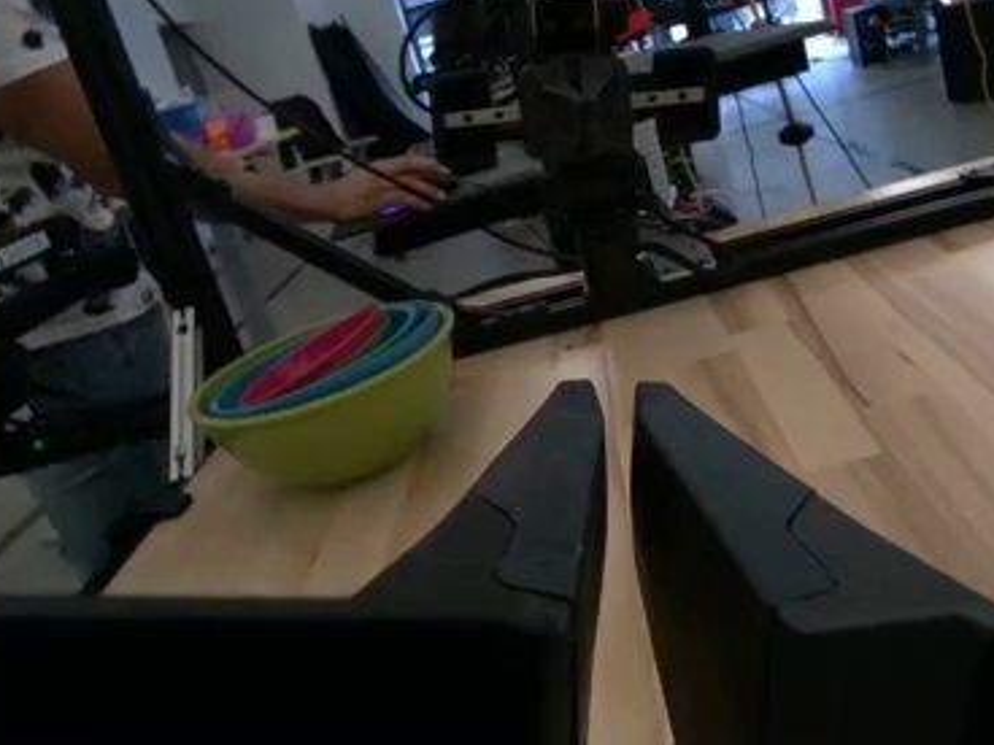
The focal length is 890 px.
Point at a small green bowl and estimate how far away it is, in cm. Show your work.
Location: (322, 444)
Edges: (204, 431), (451, 385)
Size in pixels = √((451 − 204)² + (431 − 385)²) = 251 px
Physical size ≈ 16.1 cm
Depth = focal length × physical size ÷ size in pixels = 890 × 16.1 ÷ 251 = 57.1 cm
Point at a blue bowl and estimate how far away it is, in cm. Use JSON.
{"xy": [411, 317], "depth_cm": 62.4}
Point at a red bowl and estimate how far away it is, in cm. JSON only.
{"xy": [341, 341], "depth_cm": 61.9}
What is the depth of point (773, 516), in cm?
7.1
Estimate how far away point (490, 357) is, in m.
0.758
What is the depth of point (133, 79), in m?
0.641
